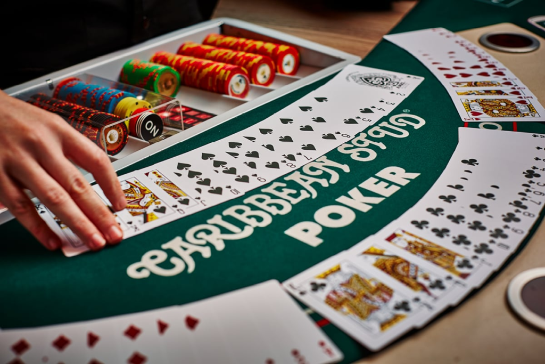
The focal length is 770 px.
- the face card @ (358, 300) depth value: 43.4 cm
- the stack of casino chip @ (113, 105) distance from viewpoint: 63.1 cm
